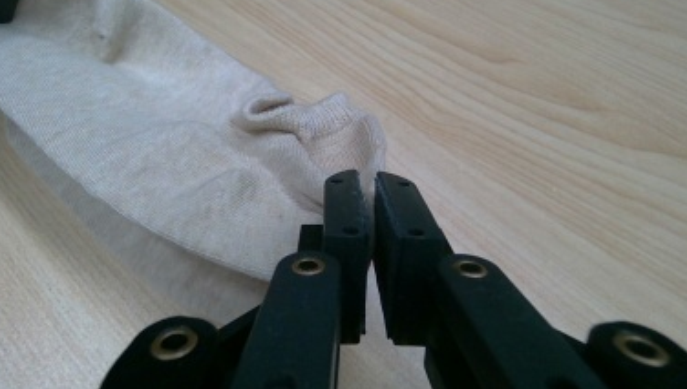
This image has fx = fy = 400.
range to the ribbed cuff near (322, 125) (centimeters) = 12
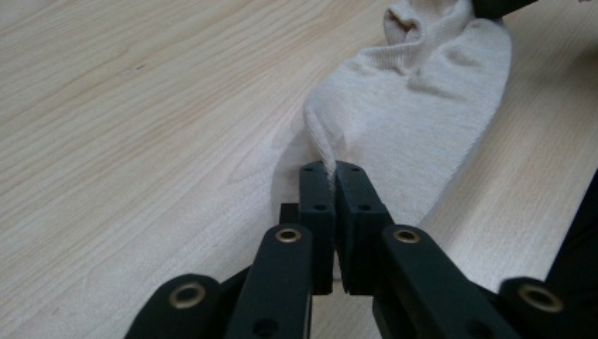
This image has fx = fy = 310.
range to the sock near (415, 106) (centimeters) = 15
